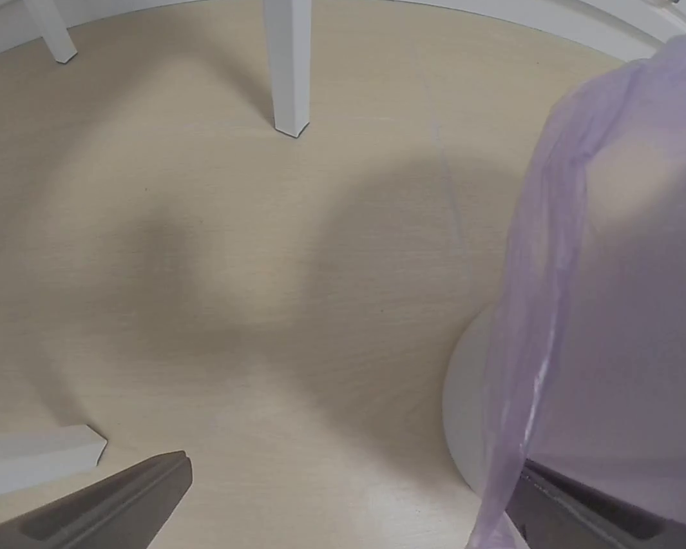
Tell me the distance from the viewpoint to the surface at <209, 447>.
Answer: ~21.4 cm
What's the camera depth reading for the surface at <150, 178>?
Answer: ~28.3 cm
What's the distance from my viewpoint to the surface at <457, 346>?
Answer: ~25.3 cm
Along the camera's optical axis, how much farther is the surface at <100, 151> than the surface at <91, 323>?
Answer: ~5.5 cm
What's the depth of the surface at <492, 172> in this frame?
Answer: ~32.3 cm
The surface at <89, 98>: less than 20 cm from camera?
Answer: No
Next, the distance between the surface at <91, 323> and the surface at <150, 178>.
Answer: ~14.2 cm
